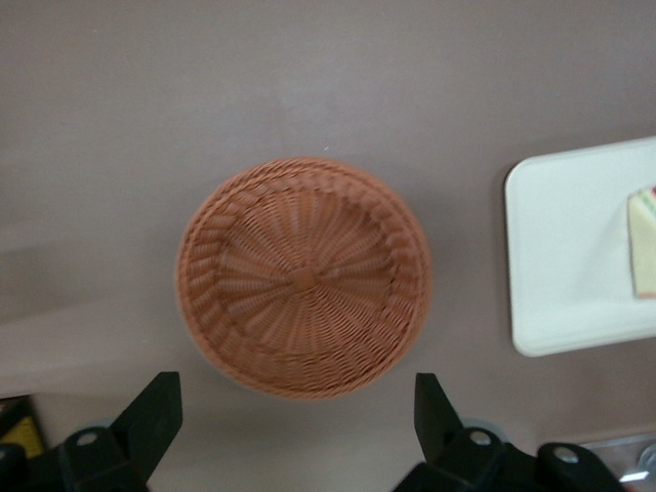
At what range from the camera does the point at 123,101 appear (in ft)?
1.484

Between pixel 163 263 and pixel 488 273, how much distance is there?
0.418 metres

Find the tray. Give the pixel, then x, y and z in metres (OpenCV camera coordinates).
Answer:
(564, 257), at (0.305, 0.008, 0.517)

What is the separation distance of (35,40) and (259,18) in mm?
246

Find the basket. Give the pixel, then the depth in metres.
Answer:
(302, 278), 0.499 metres

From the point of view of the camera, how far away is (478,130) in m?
0.476

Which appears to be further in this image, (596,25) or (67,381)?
(67,381)

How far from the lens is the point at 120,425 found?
11.3 centimetres

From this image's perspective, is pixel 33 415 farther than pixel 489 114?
Yes

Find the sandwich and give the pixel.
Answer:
[645, 241]

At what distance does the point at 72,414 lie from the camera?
546 mm

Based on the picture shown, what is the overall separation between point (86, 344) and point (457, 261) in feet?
1.638

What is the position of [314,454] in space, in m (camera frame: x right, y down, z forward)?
(-0.024, 0.297, 0.578)

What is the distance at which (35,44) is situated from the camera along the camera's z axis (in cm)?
43.5

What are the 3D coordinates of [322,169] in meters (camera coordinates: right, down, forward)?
(-0.009, -0.086, 0.421)

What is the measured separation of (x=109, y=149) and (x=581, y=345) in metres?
0.663

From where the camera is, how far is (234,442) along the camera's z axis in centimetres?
56.7

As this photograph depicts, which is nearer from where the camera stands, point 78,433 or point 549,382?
point 78,433

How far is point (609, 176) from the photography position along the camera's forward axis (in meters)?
0.494

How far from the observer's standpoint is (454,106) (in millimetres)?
468
